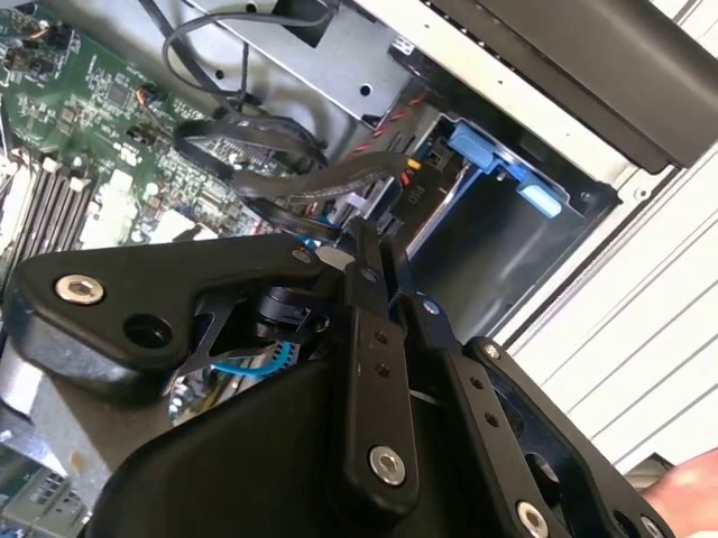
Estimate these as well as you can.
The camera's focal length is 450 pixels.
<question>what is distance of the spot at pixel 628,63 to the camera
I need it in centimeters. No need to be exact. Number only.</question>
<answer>13</answer>
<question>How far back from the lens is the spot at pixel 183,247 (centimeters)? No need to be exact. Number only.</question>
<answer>9</answer>
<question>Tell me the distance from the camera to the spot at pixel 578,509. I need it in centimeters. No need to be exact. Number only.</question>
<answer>8</answer>
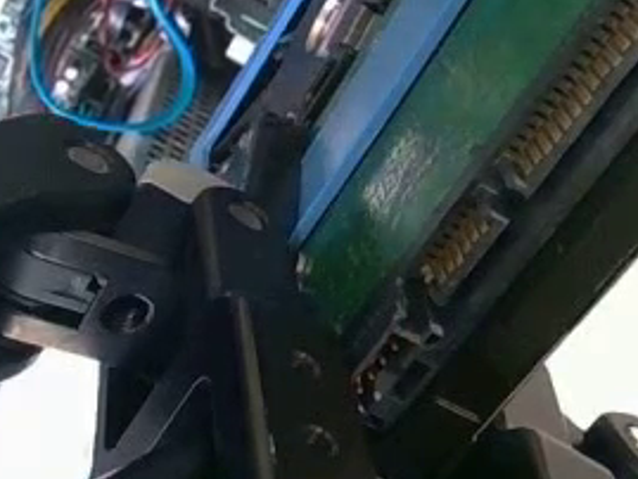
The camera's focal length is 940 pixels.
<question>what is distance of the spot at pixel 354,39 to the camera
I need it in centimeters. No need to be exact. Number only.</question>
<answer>15</answer>
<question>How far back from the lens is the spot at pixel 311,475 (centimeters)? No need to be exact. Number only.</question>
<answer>8</answer>
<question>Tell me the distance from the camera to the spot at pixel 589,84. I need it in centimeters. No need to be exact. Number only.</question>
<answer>9</answer>
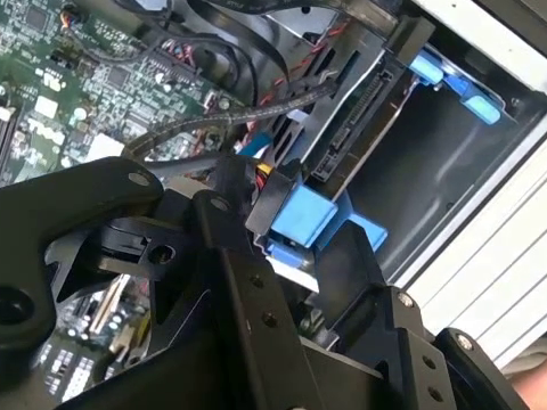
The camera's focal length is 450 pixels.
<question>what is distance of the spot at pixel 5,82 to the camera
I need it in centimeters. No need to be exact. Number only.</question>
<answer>31</answer>
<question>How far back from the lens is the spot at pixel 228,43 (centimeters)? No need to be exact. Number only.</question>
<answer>31</answer>
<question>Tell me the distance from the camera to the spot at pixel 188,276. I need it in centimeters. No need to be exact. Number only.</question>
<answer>11</answer>
